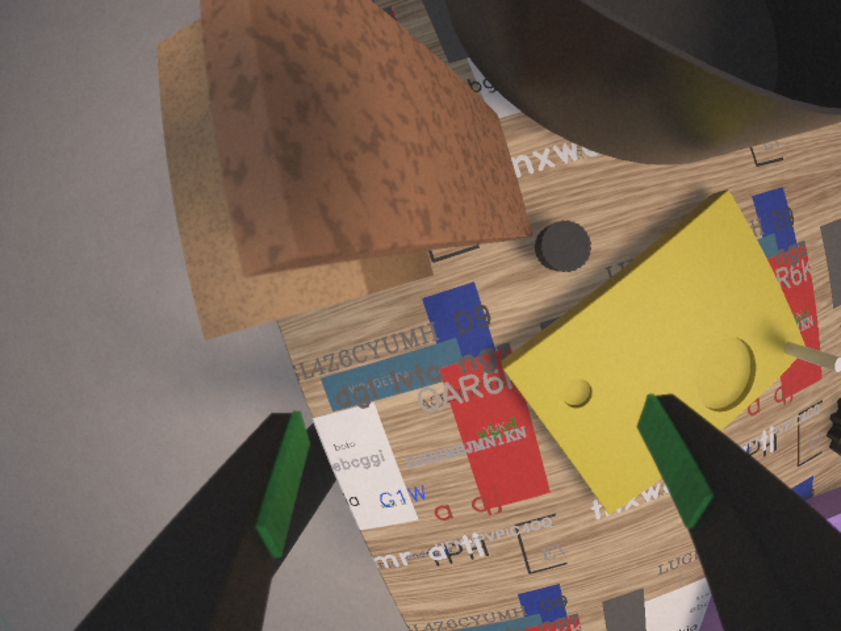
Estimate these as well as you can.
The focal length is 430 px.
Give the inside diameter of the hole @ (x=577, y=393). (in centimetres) 1.5 centimetres
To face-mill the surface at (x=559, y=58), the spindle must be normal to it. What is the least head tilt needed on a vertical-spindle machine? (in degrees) 87°
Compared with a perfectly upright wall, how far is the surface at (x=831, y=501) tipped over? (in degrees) 0°
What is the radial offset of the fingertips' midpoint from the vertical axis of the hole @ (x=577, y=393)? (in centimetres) 5.6 centimetres
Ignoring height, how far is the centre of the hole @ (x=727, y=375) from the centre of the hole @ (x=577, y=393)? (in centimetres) 8.5 centimetres
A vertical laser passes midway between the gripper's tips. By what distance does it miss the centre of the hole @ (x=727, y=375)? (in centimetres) 13.5 centimetres
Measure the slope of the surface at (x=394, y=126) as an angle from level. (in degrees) 72°
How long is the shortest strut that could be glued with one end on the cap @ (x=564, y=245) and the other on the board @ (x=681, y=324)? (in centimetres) 1.7 centimetres
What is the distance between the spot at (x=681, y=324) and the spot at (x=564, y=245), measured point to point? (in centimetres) 7.2 centimetres
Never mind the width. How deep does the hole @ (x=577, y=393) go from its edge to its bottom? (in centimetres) 0.5 centimetres
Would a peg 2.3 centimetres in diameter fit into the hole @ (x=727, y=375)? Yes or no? Yes
